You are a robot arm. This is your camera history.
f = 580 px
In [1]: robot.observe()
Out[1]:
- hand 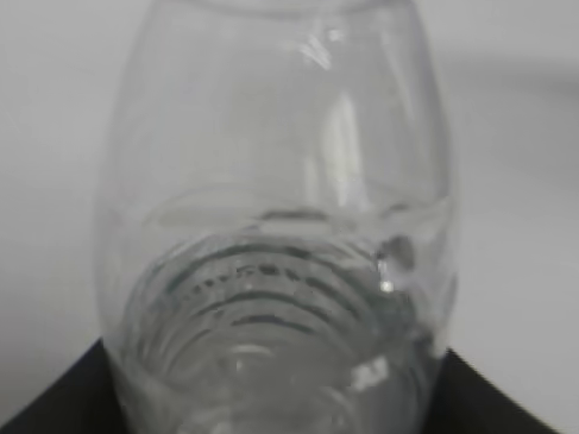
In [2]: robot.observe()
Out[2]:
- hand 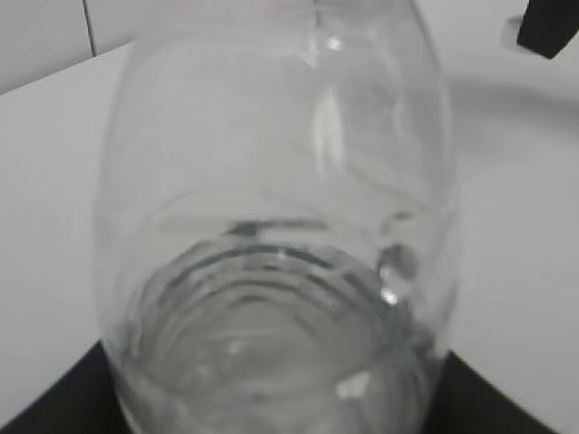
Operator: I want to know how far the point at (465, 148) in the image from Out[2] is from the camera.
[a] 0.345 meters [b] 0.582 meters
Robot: a
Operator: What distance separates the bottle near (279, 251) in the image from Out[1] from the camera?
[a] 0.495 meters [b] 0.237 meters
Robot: b
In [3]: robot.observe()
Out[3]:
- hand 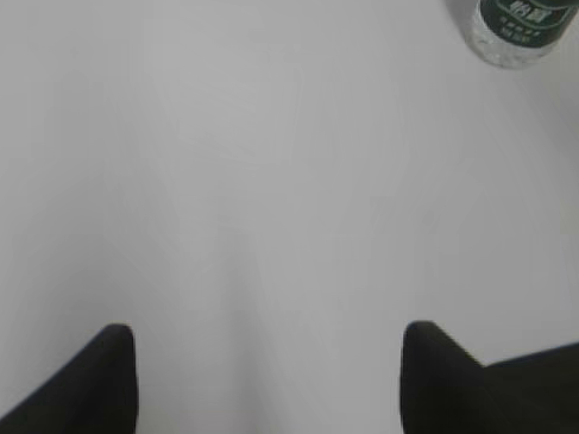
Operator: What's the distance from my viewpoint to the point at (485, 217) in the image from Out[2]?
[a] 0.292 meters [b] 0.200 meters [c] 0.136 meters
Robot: a
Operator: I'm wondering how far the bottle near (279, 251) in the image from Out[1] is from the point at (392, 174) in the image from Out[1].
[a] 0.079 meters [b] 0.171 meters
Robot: a
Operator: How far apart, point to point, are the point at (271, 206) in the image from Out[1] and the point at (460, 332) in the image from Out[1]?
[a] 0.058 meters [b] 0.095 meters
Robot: b
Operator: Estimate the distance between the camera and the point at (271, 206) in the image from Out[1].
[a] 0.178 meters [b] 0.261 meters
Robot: b
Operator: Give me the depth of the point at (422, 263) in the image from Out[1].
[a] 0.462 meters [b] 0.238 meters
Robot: b
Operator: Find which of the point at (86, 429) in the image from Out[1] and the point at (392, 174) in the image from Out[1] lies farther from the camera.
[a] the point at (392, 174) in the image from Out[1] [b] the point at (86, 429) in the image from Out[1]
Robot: a
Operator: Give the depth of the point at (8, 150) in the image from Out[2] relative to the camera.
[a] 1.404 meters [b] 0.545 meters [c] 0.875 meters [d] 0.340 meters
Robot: d
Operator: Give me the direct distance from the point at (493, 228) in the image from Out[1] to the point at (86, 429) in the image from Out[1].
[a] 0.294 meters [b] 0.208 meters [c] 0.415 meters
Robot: b
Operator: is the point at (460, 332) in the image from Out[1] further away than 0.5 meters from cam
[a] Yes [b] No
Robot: b
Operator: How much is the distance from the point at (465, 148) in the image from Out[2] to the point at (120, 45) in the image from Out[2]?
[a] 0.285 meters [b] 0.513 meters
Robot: a
